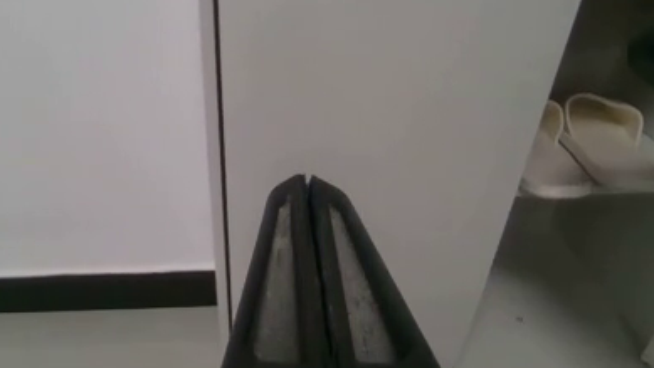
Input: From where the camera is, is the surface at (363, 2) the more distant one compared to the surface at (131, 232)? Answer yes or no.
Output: No.
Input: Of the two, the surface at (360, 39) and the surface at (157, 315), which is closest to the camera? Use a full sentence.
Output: Of the surface at (157, 315) and the surface at (360, 39), the one nearer the lens is the surface at (360, 39).
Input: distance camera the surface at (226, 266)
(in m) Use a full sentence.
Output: Relative to the camera, the surface at (226, 266) sits at a depth of 0.418m.
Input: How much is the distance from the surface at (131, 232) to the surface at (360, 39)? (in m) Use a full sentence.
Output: The 3D distance between the surface at (131, 232) and the surface at (360, 39) comes to 0.470m.
